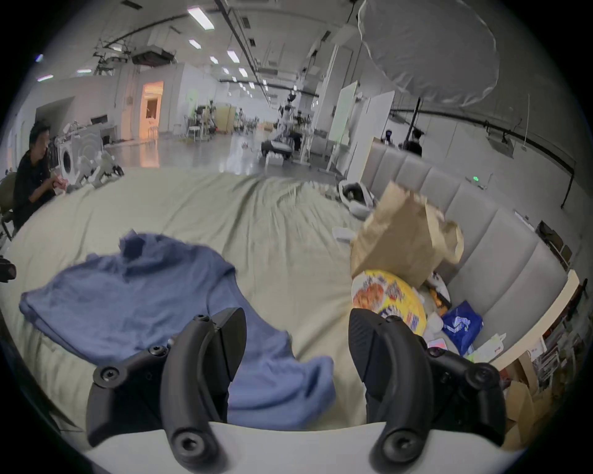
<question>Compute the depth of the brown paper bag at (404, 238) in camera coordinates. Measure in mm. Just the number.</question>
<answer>329</answer>
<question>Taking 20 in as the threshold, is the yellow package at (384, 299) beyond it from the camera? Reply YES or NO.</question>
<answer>NO.</answer>
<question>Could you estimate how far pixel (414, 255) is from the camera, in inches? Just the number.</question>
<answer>13.6</answer>
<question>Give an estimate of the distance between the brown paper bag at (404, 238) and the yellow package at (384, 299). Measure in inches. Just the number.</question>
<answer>5.3</answer>
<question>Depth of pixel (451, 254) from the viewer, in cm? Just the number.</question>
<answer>21.7</answer>
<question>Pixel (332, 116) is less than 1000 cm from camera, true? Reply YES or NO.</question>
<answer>YES.</answer>
